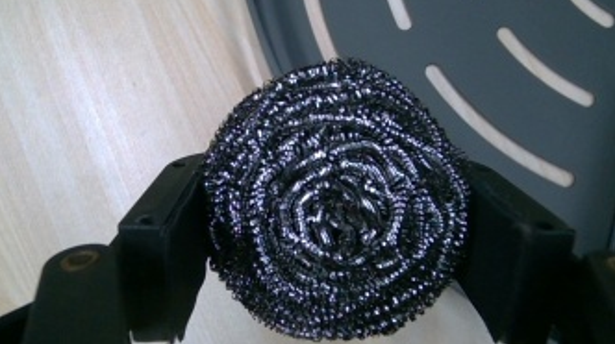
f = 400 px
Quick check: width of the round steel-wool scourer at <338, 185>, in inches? 1.9 in
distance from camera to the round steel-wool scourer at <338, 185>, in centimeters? 6.9 cm
